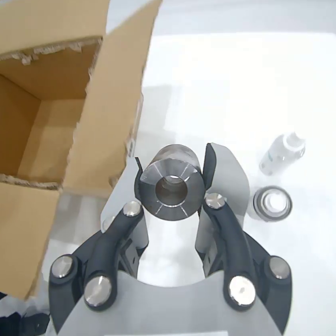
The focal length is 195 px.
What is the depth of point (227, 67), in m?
0.400
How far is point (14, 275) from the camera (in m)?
0.200
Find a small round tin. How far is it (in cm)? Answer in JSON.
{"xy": [271, 203], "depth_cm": 22.4}
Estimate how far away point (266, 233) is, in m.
0.300
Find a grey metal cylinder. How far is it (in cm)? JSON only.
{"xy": [172, 189], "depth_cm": 10.4}
